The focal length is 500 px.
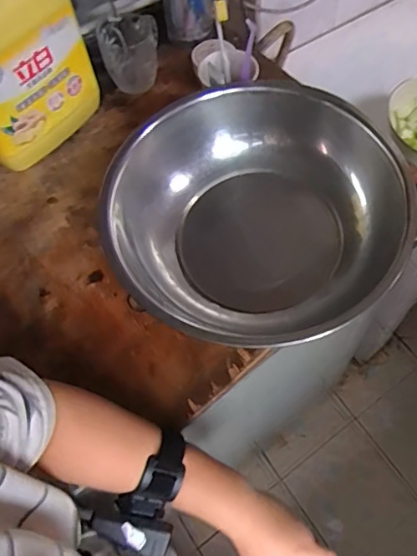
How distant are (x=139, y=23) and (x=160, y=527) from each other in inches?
25.86

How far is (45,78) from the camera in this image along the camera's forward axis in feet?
2.10

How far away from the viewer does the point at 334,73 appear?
1.04 meters

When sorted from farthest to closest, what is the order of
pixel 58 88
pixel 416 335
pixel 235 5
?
pixel 416 335
pixel 235 5
pixel 58 88

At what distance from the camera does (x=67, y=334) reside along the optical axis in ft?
1.98

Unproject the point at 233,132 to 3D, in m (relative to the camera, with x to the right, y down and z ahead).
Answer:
(0.034, -0.195, 0.662)

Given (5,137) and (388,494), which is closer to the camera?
(5,137)

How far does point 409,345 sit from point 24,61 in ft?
4.14

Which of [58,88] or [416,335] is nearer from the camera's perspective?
[58,88]

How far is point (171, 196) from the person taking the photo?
62.8cm

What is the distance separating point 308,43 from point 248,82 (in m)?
0.51

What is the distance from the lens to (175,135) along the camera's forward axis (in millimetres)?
650

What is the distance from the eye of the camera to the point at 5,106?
619mm

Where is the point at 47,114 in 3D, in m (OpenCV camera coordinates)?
(-0.212, -0.219, 0.679)

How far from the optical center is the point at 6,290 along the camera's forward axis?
635 millimetres

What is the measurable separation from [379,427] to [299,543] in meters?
0.98

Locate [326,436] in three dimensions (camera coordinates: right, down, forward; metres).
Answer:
(0.318, 0.423, 1.355)

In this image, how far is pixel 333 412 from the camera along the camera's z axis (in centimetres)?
137.4

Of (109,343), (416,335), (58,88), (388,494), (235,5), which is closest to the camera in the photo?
(109,343)

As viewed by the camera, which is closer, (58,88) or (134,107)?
(58,88)

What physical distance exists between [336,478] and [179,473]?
1.01 meters

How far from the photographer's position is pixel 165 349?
0.59m

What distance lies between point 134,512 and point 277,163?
1.407 feet
